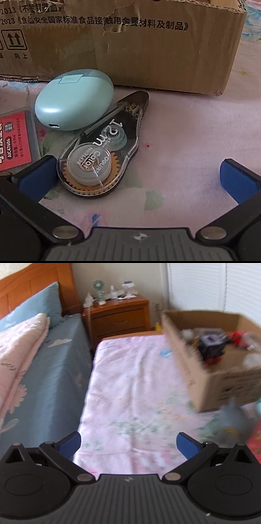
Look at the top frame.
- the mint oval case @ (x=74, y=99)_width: 54 mm.
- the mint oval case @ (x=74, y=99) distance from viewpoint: 147 mm.
